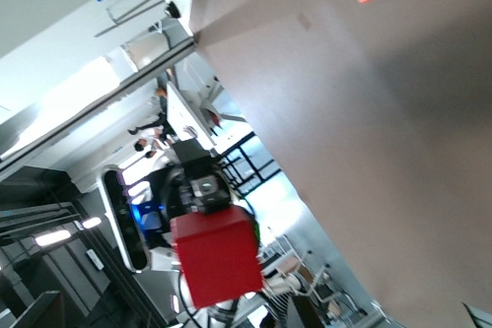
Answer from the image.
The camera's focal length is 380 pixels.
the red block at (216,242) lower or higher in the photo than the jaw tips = higher
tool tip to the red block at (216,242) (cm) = 12.1
